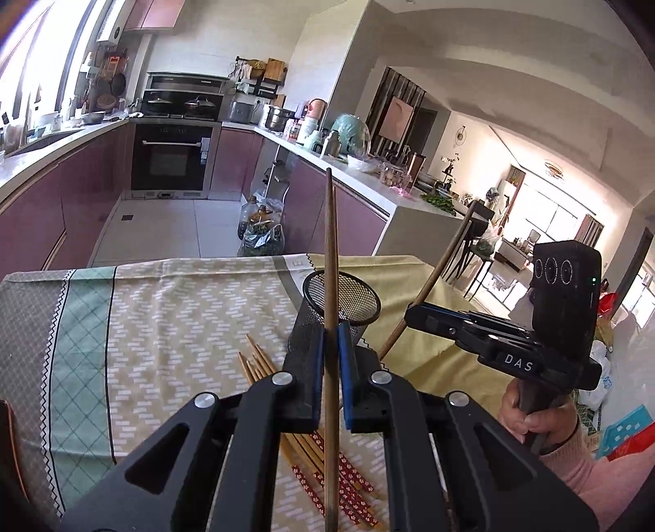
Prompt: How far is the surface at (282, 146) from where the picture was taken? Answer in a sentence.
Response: The camera is 63.1 inches from the surface at (282, 146).

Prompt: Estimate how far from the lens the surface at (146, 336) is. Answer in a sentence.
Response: The surface at (146, 336) sits about 9.0 inches away.

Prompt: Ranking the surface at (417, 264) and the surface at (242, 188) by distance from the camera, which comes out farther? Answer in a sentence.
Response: The surface at (242, 188) is further away.

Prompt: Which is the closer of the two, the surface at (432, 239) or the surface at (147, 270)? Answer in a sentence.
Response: The surface at (147, 270) is nearer the lens.

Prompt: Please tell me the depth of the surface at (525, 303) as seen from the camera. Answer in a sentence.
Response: I'd say 114.7 inches.

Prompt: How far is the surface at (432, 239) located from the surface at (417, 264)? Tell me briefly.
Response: Around 17.3 inches.

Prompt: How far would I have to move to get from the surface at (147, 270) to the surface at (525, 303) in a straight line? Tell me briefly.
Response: 164.8 inches

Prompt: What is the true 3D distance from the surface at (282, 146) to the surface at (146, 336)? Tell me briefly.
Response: Estimated: 65.0 inches.

